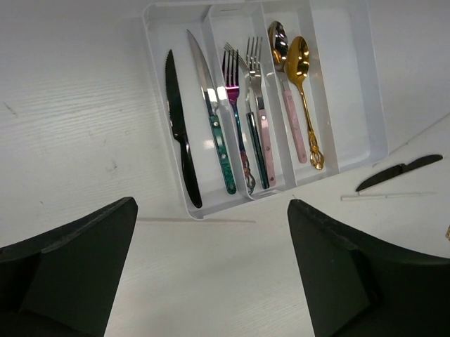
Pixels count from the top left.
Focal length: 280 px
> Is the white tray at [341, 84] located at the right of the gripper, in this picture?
yes
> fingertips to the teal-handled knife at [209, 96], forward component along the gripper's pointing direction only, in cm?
about 24.3 cm
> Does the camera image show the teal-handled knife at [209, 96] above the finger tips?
yes
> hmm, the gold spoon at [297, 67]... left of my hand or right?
right
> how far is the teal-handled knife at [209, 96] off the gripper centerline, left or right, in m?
0.013 m to the left
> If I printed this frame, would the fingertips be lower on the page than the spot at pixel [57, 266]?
no
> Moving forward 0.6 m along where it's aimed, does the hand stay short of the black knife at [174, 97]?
no
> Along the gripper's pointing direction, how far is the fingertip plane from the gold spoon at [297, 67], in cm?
about 29.5 cm
